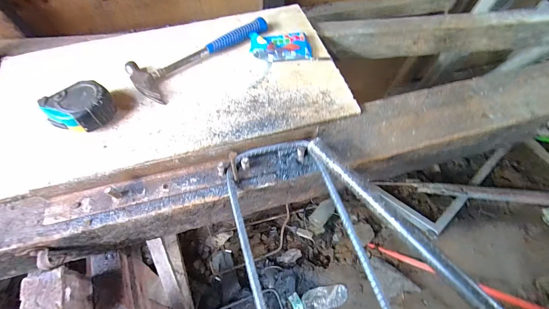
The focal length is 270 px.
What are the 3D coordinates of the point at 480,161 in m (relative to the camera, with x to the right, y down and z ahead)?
(1.046, 0.037, 1.390)

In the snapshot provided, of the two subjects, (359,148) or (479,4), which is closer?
(359,148)

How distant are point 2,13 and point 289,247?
3.679 feet

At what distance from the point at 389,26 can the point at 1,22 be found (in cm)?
78.2

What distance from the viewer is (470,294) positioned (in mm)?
263

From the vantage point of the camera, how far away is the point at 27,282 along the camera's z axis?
34.9 cm

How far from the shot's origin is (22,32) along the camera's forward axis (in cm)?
58.0

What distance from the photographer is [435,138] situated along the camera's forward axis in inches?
17.07

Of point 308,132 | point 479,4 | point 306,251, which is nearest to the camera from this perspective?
point 308,132

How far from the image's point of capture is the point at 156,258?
83.7cm

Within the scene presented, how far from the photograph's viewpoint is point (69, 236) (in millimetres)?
356

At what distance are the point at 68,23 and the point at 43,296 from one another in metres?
0.59

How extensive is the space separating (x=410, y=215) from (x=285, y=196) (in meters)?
0.90

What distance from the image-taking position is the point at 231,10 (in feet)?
2.37

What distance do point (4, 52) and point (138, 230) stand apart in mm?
457

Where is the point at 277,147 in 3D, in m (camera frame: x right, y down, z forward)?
(0.004, -0.010, 0.392)

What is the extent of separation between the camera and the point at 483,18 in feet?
2.00

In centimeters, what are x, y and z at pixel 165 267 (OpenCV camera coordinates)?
(-33.7, 34.7, 84.6)

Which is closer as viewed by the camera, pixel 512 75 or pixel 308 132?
pixel 308 132

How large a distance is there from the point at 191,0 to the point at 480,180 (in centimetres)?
141.8

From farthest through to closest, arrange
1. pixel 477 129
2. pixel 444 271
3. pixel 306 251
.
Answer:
pixel 306 251 → pixel 477 129 → pixel 444 271

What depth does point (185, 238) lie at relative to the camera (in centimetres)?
118.5

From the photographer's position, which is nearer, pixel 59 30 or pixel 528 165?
pixel 59 30
